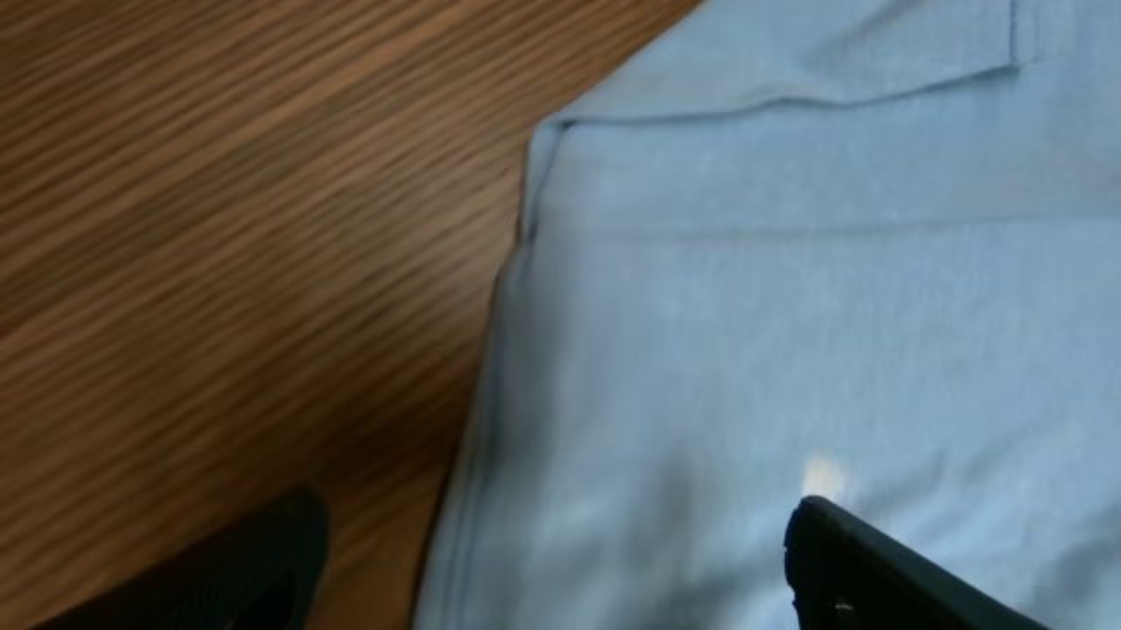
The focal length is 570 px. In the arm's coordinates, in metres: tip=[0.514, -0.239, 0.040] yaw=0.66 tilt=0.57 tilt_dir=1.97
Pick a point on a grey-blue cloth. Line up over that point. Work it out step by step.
Grey-blue cloth: pixel (808, 303)
Going straight down, the gripper lands at: (528, 470)
Gap right in the image ≈ 0.075 m
Gap up in the image ≈ 0.043 m
Image right, in the arm's axes = (cos(yaw), sin(yaw)) = (cos(0.66), sin(0.66)) = (0.790, 0.613)
Image up, in the arm's axes = (-sin(yaw), cos(yaw)) = (-0.613, 0.790)
Move = gap right * image right + gap up * image up = 0.075 * (0.790, 0.613) + 0.043 * (-0.613, 0.790) = (0.033, 0.080) m
New position = tip + move = (0.514, -0.239) + (0.033, 0.080) = (0.547, -0.159) m
Length of the move = sqrt(0.033^2 + 0.080^2) = 0.087 m
Lined up already (within 0.02 m)? 0.087 >= 0.02, so no
